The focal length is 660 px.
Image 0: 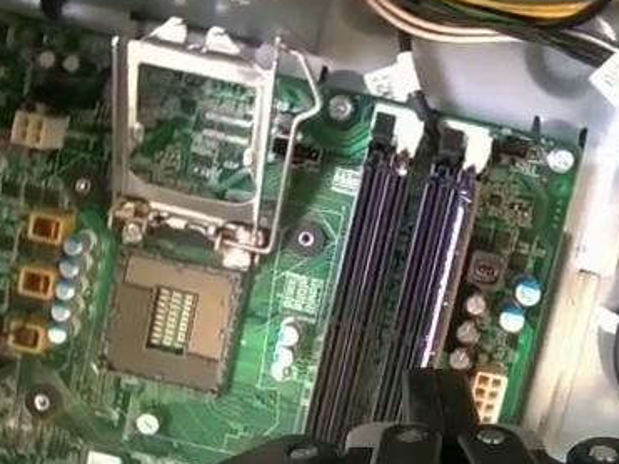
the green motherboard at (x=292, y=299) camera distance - 21.9 cm
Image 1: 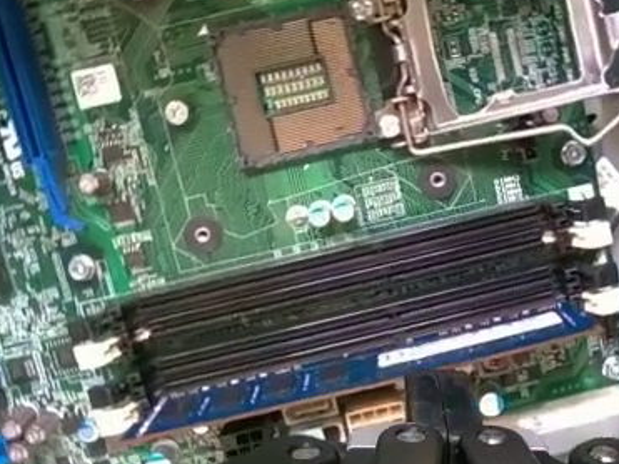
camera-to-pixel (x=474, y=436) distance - 12.1 cm
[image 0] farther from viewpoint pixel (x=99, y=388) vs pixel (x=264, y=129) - pixel (x=99, y=388)
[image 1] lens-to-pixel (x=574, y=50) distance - 17.6 cm
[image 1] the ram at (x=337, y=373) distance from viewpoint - 19.0 cm
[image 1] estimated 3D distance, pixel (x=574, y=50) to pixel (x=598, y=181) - 4.4 cm
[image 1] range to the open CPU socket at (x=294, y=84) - 20.0 cm
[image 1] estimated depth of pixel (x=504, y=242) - 19.7 cm
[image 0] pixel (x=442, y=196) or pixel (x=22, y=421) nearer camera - pixel (x=442, y=196)
